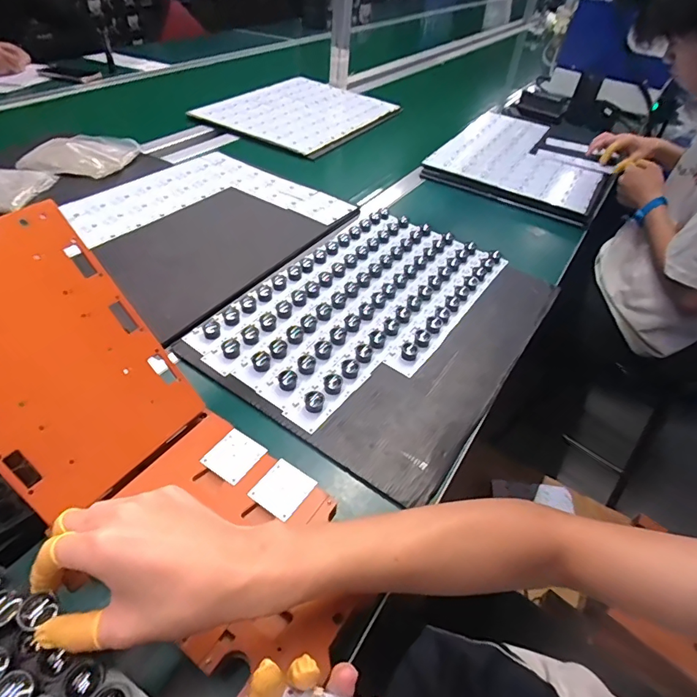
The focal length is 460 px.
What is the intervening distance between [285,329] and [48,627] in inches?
15.75

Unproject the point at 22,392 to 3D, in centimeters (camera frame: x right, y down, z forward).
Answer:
(-26.0, 3.5, 37.0)

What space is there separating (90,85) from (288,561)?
1.454 meters

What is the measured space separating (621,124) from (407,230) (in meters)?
1.064

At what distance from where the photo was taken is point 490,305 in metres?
0.675

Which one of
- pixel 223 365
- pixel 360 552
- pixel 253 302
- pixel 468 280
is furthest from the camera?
pixel 468 280

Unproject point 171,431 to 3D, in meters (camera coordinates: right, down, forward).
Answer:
(-0.171, 0.080, 0.447)

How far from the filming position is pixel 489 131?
46.61 inches

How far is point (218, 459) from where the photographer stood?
44.1 centimetres

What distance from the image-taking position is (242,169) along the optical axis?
925 mm

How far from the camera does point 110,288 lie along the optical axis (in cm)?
42.4

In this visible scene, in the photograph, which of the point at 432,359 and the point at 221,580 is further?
the point at 432,359

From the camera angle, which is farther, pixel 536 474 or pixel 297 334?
pixel 536 474

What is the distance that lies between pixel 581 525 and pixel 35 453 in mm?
430

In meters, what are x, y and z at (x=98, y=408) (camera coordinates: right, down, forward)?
(-0.219, 0.053, 0.406)

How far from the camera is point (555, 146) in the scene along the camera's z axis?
111.7 centimetres

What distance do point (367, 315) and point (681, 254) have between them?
613 millimetres

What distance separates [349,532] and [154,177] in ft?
2.561

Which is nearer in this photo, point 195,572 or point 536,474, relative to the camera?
point 195,572

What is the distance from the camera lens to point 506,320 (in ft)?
2.194

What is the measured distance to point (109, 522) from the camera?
0.274 m

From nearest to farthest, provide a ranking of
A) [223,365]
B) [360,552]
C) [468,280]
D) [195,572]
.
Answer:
[195,572] → [360,552] → [223,365] → [468,280]

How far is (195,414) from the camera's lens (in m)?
0.470
